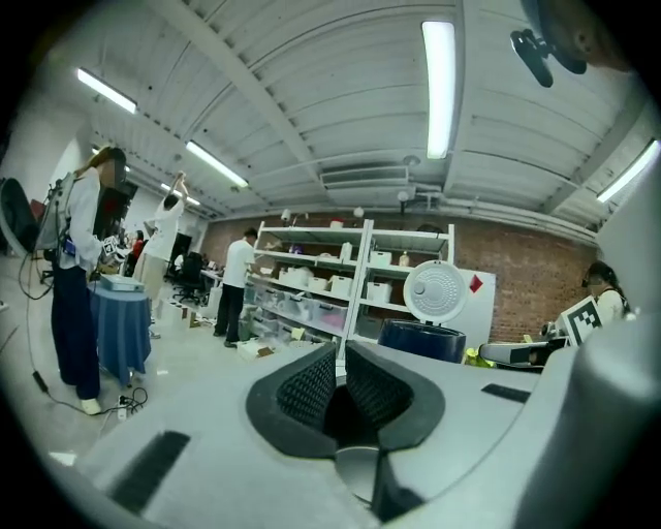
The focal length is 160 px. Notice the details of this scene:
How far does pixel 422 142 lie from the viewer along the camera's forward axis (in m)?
1.409

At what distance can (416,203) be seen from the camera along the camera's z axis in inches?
87.29

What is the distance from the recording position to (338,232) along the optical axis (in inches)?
81.95

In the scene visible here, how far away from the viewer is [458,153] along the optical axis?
1.214 metres

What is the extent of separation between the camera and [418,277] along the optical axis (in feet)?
2.143

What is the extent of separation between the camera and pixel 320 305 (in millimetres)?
1774

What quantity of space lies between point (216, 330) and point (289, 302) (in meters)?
1.229

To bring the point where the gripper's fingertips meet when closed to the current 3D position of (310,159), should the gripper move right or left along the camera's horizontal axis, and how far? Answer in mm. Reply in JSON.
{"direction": "left", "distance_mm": 381}

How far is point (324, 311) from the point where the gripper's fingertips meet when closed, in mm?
1739

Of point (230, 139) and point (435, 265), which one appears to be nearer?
point (435, 265)

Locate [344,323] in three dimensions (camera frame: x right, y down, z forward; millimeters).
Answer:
(93, 669, 1702)

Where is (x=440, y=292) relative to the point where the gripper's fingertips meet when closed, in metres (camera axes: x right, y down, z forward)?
(0.426, 0.064, 0.468)

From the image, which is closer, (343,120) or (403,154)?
(343,120)

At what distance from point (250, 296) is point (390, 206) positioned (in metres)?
2.670

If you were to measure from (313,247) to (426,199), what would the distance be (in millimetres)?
2052

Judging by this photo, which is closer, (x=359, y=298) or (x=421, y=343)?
(x=421, y=343)

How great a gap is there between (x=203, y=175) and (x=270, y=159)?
76.95 inches

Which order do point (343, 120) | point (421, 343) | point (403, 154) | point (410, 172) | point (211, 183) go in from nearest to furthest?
point (421, 343)
point (343, 120)
point (403, 154)
point (410, 172)
point (211, 183)

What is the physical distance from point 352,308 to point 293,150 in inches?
83.14

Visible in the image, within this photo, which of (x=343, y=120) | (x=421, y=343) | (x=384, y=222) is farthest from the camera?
(x=384, y=222)

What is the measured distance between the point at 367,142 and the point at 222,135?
2.134 m

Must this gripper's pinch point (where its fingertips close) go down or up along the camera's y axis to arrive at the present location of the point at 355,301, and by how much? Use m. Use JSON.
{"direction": "down", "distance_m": 0.359}

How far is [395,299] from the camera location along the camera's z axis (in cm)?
210.0

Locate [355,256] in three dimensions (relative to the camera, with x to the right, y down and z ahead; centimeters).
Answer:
(30.7, -12.6, 242.9)

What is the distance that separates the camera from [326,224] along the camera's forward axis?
286.0 centimetres

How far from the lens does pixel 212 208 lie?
415.9 centimetres

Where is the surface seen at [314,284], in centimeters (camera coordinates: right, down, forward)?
(-28.4, 26.1, 202.6)
